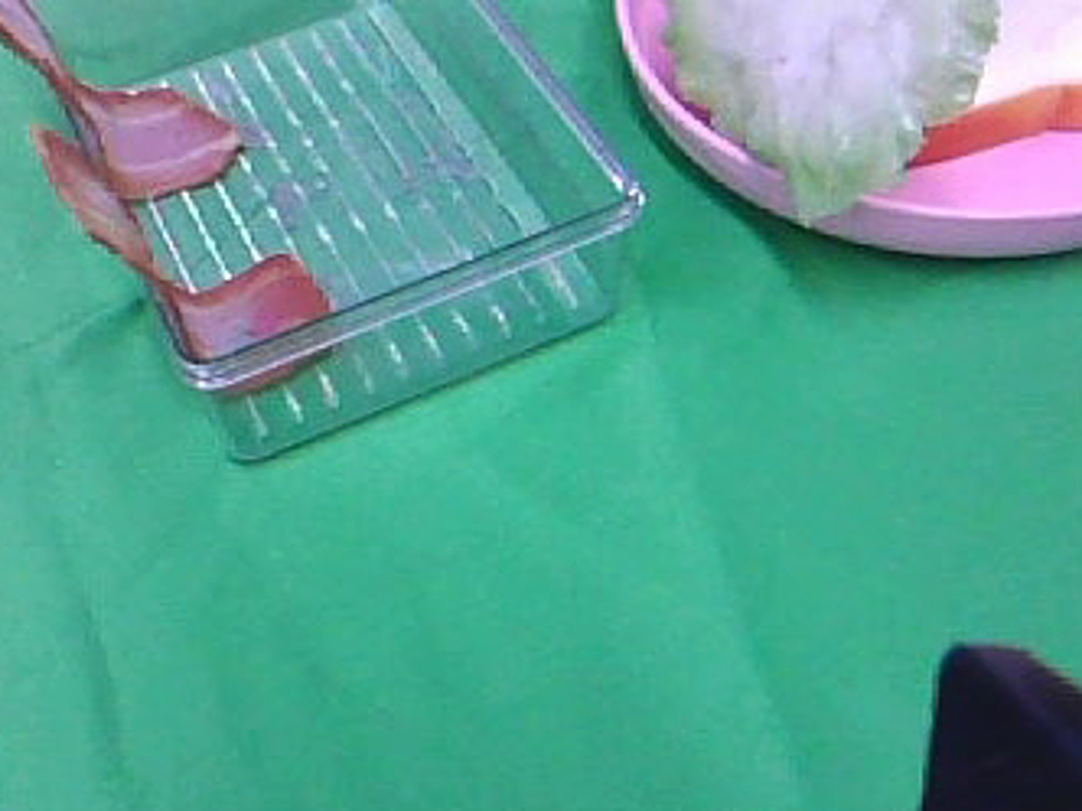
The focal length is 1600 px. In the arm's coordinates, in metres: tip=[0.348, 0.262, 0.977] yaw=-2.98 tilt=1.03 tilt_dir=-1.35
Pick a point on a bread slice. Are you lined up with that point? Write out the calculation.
Bread slice: at (1080, 60)
Going straight down, the gripper lands: below the image
Error right in the image ≈ 0.179 m
Error up in the image ≈ 0.318 m
Image right, in the arm's axes = (cos(yaw), sin(yaw)) = (cos(-2.98), sin(-2.98)) = (-0.987, -0.161)
Image up, in the arm's axes = (-sin(yaw), cos(yaw)) = (0.161, -0.987)
Move = error right × image right + error up × image up = 0.179 × (-0.987, -0.161) + 0.318 × (0.161, -0.987) = (-0.125, -0.343) m
New position = tip + move = (0.348, 0.262) + (-0.125, -0.343) = (0.223, -0.081) m
Distance to move = √((-0.125)² + (-0.343)²) = 0.365 m
Lined up (within 0.02 m)? 0.365 ≥ 0.02, so no
